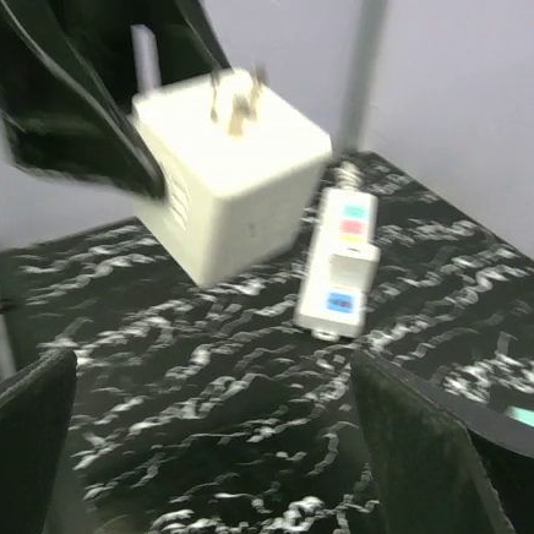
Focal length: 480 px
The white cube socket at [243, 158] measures 8.7 cm across.
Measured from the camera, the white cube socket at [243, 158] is 17.9 cm away.
